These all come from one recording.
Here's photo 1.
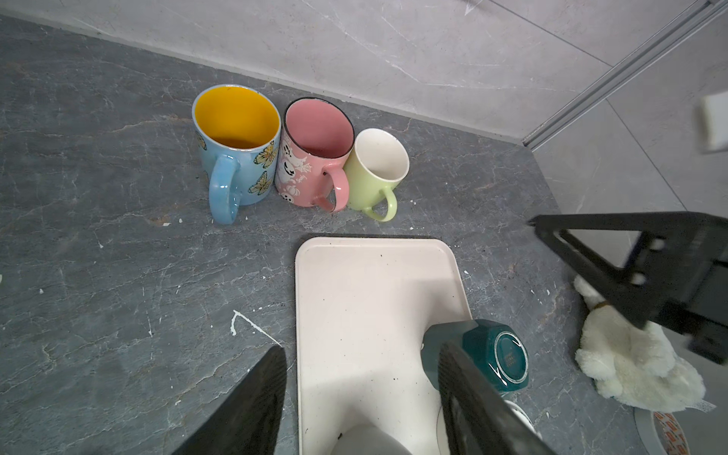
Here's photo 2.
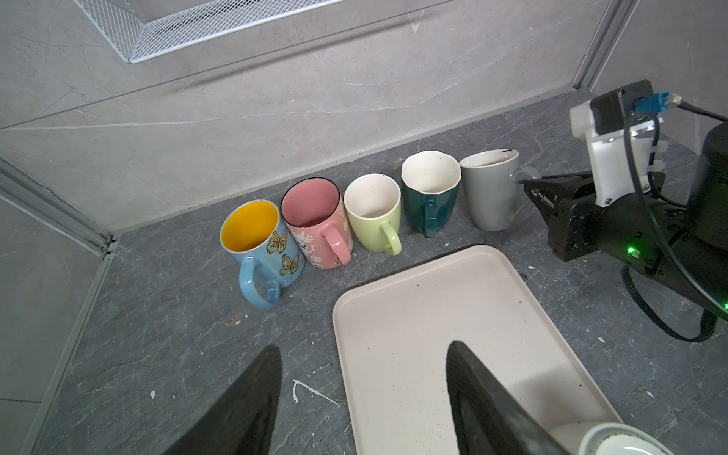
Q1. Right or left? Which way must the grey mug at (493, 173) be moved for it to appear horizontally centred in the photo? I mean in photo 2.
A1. left

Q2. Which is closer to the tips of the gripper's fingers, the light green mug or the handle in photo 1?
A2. handle

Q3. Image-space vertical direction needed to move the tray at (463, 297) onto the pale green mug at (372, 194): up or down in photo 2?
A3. up

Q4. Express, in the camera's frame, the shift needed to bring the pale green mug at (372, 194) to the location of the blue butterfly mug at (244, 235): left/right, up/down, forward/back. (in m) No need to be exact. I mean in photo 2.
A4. left: 0.20, down: 0.06, back: 0.02

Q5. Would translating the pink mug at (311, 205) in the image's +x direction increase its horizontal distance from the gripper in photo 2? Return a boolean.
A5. False

